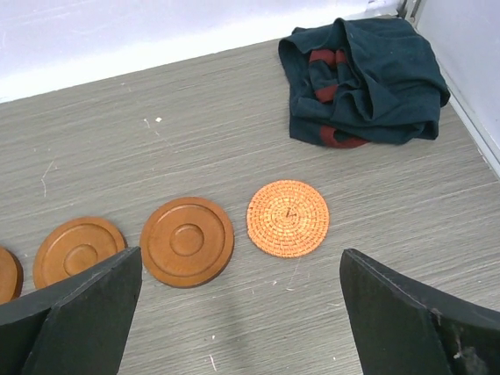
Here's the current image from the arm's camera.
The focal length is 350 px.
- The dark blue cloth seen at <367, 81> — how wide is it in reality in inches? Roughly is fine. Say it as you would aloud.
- eight inches
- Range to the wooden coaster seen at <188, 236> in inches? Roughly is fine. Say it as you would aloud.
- sixteen inches
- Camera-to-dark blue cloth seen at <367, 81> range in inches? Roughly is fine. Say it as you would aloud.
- fifteen inches
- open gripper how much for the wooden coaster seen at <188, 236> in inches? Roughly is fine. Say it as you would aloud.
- four inches
